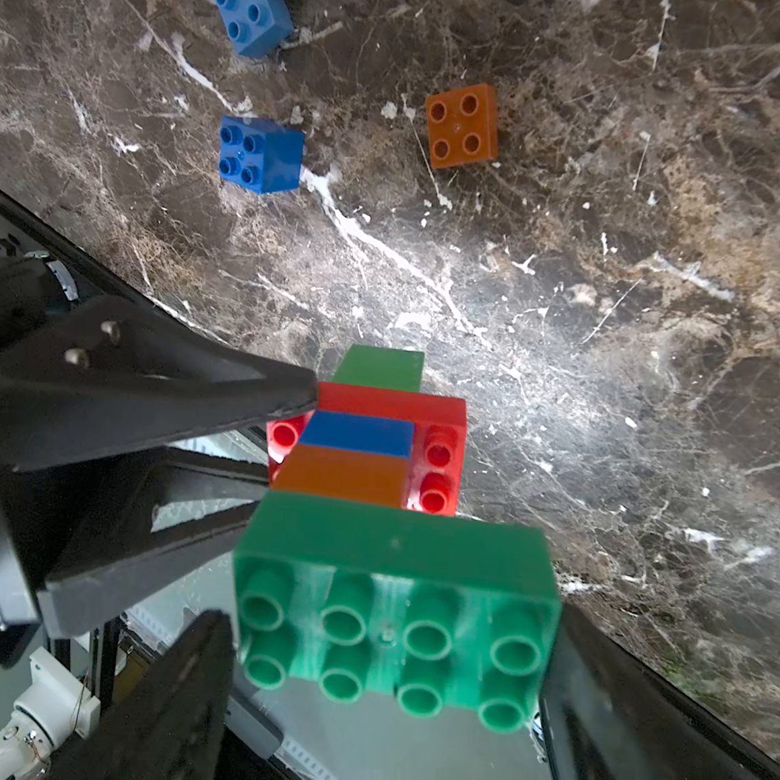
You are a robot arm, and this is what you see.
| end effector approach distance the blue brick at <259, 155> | 22.2 cm |
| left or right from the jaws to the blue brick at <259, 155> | left |
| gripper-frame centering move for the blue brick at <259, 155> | left: 7.7 cm, up: 7.6 cm |
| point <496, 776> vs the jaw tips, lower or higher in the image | lower |
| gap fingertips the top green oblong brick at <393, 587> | 1.6 cm |
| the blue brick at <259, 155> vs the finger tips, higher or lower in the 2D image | higher |
